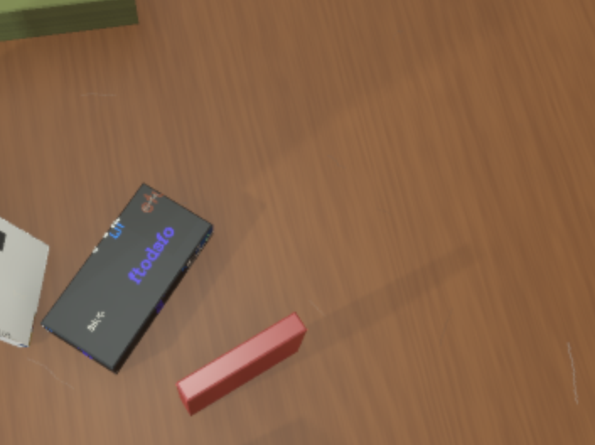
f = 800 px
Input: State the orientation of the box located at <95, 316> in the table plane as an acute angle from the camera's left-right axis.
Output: 59°.
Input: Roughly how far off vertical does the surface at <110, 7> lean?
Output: 1°.
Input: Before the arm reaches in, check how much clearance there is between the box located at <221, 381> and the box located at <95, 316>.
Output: 2.9 cm.
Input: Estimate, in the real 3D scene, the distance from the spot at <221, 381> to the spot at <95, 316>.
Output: 6.8 cm.
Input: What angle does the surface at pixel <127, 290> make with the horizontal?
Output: 0°.
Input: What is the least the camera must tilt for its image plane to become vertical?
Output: 68°.
